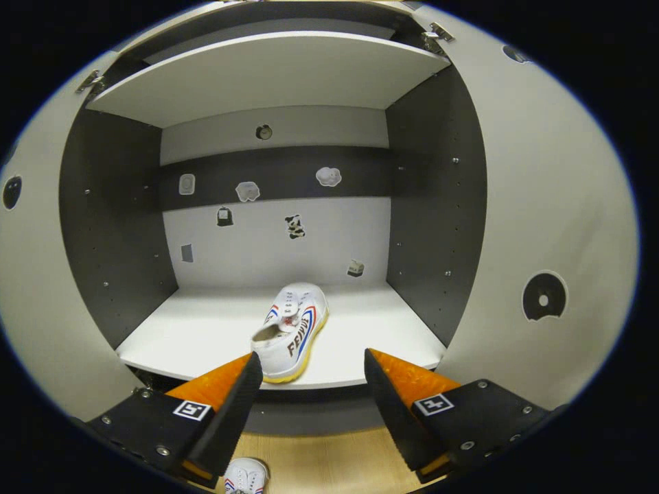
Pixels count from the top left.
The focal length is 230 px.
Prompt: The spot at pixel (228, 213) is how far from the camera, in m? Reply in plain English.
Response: That's 0.401 metres.

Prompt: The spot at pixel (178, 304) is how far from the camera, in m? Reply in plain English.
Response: That's 0.366 metres.

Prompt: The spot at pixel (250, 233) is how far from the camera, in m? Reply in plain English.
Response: That's 0.423 metres.

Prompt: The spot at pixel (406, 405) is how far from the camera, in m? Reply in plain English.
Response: That's 0.072 metres.

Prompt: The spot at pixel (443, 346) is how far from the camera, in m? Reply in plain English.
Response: That's 0.267 metres.

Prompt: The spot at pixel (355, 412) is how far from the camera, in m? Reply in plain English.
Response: That's 0.333 metres.

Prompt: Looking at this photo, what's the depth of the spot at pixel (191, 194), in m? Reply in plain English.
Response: Depth: 0.370 metres.

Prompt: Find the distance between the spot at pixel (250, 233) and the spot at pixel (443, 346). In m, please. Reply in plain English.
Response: About 0.421 metres, straight-line.

